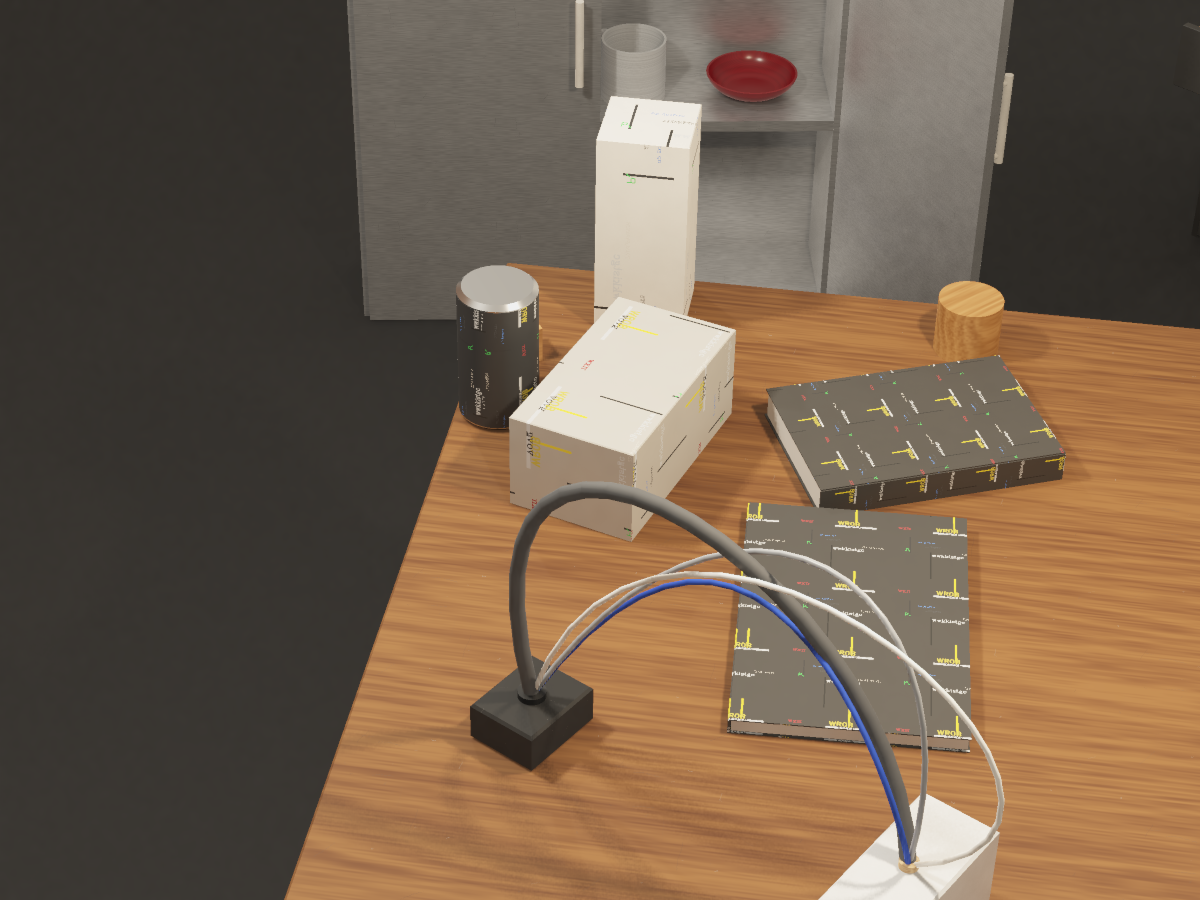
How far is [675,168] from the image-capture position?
6.570 feet

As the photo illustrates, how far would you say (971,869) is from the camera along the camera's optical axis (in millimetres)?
1528

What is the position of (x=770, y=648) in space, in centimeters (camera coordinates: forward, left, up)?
(175.9, -12.3, -14.3)

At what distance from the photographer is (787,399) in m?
1.982

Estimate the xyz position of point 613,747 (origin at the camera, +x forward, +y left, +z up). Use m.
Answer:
(1.693, -0.009, -0.206)

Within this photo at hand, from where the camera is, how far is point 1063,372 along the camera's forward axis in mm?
2063

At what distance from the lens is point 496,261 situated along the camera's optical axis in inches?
133.11

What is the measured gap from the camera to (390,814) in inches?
64.54

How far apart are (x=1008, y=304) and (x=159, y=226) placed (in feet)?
4.114

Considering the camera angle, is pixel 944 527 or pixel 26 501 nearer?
pixel 944 527

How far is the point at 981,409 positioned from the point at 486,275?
0.414m

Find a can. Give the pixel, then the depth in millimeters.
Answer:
[496,343], 1931 millimeters

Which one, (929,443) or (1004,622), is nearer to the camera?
(1004,622)

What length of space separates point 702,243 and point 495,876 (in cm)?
207.6

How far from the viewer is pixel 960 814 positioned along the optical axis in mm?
1555

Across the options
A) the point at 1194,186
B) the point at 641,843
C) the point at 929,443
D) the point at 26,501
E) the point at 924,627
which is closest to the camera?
the point at 641,843

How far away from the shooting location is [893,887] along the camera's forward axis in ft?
4.935

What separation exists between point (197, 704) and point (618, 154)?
107.4 centimetres

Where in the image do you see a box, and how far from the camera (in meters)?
[623, 413], 1.865 meters
